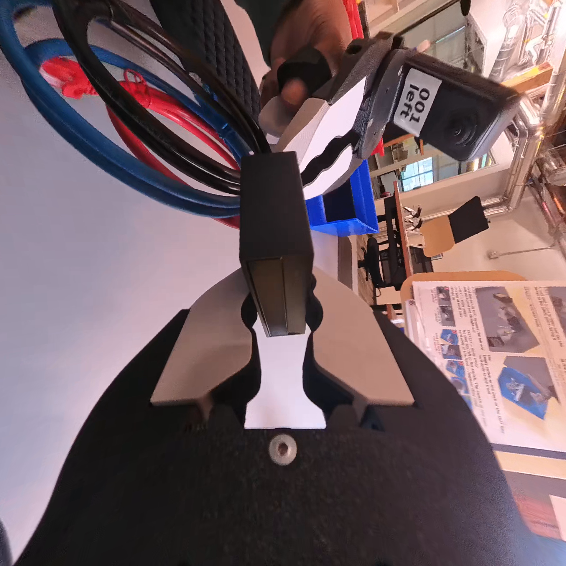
- how far between the board at 478,352 and point 315,194
- 46.3 centimeters
- Find the distance between the switch at 274,233 and the camera.
- 7.7 centimeters
- The board at 478,352 is less than 70 centimeters from camera, true?
- yes
- Tell me: the blue bin at 343,211 or point 363,265, which is nearer the camera?
- the blue bin at 343,211
- From where the camera sits, does point 196,5 lie nearer than point 183,75?
- no
- How much further away from here is point 551,544 than point 213,25?
- 133.4 centimeters
- dist the switch at 274,233 to the blue bin at 343,211?
- 50.8 centimeters
